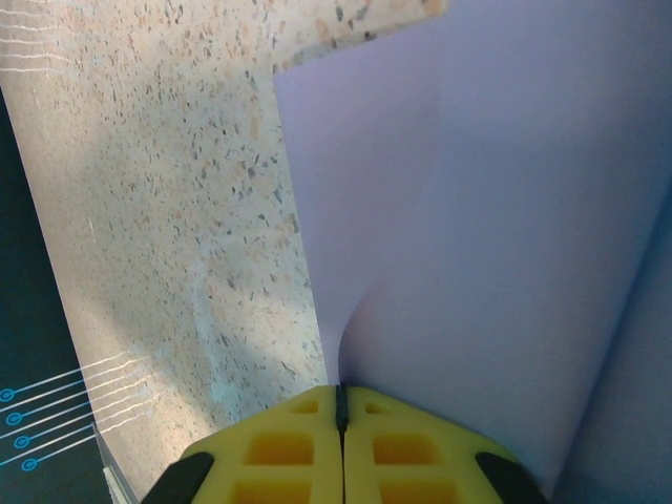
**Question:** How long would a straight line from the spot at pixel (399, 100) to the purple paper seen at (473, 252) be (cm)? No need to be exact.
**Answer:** 3 centimeters

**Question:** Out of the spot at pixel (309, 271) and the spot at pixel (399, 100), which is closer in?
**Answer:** The spot at pixel (399, 100)

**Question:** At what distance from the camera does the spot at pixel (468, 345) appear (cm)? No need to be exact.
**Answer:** 7 centimeters

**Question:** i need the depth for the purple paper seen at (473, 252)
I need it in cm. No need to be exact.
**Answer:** 6 centimeters

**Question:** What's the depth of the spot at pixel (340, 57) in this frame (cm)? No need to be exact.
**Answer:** 7 centimeters

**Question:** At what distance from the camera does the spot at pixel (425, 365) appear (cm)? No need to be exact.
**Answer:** 7 centimeters

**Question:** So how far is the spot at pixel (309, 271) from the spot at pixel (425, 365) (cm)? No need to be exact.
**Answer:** 4 centimeters

